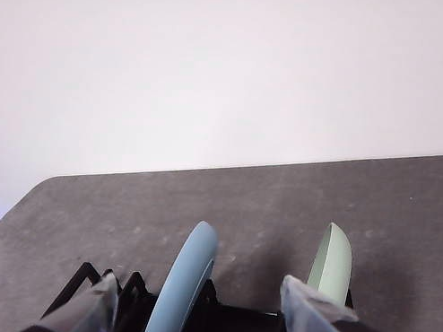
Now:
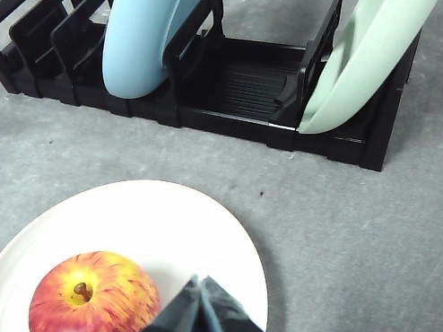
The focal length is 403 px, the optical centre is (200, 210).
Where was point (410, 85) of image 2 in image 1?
out of view
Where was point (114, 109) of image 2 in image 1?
out of view
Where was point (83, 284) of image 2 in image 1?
out of view
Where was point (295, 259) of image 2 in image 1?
out of view
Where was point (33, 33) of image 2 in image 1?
hidden
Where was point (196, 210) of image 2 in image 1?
out of view
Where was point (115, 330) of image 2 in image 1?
out of view
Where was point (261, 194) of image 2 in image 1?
out of view
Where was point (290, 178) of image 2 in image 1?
out of view
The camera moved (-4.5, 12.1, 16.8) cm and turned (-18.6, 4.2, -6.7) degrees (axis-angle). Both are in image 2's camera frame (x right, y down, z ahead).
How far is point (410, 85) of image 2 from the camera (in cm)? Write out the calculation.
In image 1: out of view, so can't triangulate
Estimated depth ~ 35.8 cm
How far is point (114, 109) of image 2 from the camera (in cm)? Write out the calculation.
In image 1: out of view, so can't triangulate
Estimated depth ~ 39.9 cm
